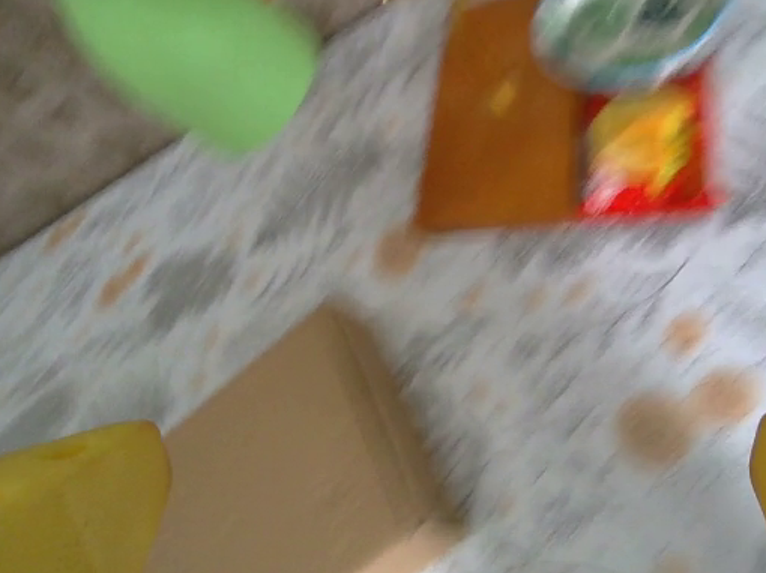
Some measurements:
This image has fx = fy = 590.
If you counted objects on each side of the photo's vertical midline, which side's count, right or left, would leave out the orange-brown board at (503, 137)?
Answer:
left
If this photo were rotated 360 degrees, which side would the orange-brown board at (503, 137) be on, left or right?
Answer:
right
